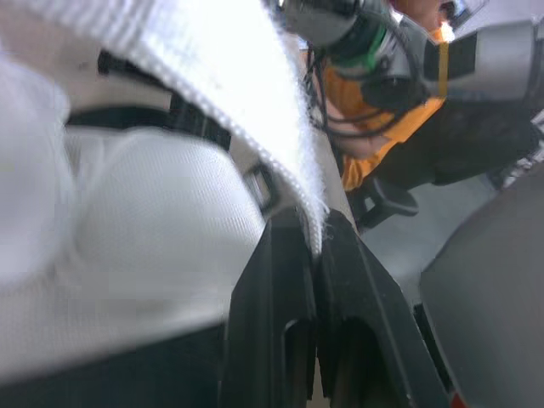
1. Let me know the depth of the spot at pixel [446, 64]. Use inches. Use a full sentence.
Seen from the camera, the spot at pixel [446, 64] lies at a depth of 11.6 inches.
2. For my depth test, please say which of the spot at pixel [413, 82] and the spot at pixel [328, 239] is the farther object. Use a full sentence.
Of the spot at pixel [413, 82] and the spot at pixel [328, 239], the more distant from the viewpoint is the spot at pixel [413, 82].
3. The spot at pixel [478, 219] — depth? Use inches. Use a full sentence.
The distance between the lens and the spot at pixel [478, 219] is 12.5 inches.
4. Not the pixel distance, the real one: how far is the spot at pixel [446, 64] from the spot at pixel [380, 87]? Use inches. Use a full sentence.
The distance separating the spot at pixel [446, 64] and the spot at pixel [380, 87] is roughly 2.3 inches.
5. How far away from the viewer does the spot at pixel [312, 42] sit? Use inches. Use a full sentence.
In camera coordinates, the spot at pixel [312, 42] has a depth of 10.8 inches.
